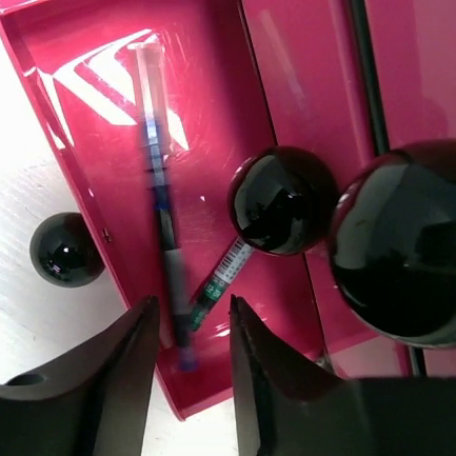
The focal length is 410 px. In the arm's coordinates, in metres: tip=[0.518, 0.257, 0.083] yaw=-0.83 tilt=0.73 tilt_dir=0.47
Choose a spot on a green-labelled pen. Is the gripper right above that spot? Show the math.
Green-labelled pen: at (221, 274)
Spot straight below the gripper: (174, 274)
Gap right in the image ≈ 0.022 m
Gap up in the image ≈ 0.000 m
Image right, in the arm's axes = (cos(yaw), sin(yaw)) = (cos(-0.83), sin(-0.83)) = (0.675, -0.738)
Image up, in the arm's axes = (-sin(yaw), cos(yaw)) = (0.738, 0.675)
Move = gap right · image right + gap up · image up = 0.022 · (0.675, -0.738) + 0.000 · (0.738, 0.675) = (0.015, -0.016) m
Target = tip + move = (0.518, 0.257) + (0.015, -0.016) = (0.533, 0.241) m
Length of the move = √(0.015² + (-0.016)²) = 0.022 m
Lined up (within 0.02 m)? 0.022 ≥ 0.02, so no
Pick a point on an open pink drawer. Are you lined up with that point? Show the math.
Open pink drawer: at (85, 158)
Spot straight below the gripper: (174, 274)
Gap right in the image ≈ -0.038 m
Gap up in the image ≈ 0.054 m
Image right, in the arm's axes = (cos(yaw), sin(yaw)) = (cos(-0.83), sin(-0.83)) = (0.675, -0.738)
Image up, in the arm's axes = (-sin(yaw), cos(yaw)) = (0.738, 0.675)
Move = gap right · image right + gap up · image up = -0.038 · (0.675, -0.738) + 0.054 · (0.738, 0.675) = (0.014, 0.064) m
Target = tip + move = (0.518, 0.257) + (0.014, 0.064) = (0.532, 0.321) m
Length of the move = √(0.014² + 0.064²) = 0.066 m
Lined up (within 0.02 m)? 0.066 ≥ 0.02, so no
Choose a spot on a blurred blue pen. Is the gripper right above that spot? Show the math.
Blurred blue pen: at (158, 179)
Spot straight below the gripper: (174, 274)
Gap right in the image ≈ -0.006 m
Gap up in the image ≈ 0.044 m
Image right, in the arm's axes = (cos(yaw), sin(yaw)) = (cos(-0.83), sin(-0.83)) = (0.675, -0.738)
Image up, in the arm's axes = (-sin(yaw), cos(yaw)) = (0.738, 0.675)
Move = gap right · image right + gap up · image up = -0.006 · (0.675, -0.738) + 0.044 · (0.738, 0.675) = (0.028, 0.034) m
Target = tip + move = (0.518, 0.257) + (0.028, 0.034) = (0.546, 0.291) m
Length of the move = √(0.028² + 0.034²) = 0.044 m
Lined up (within 0.02 m)? 0.044 ≥ 0.02, so no
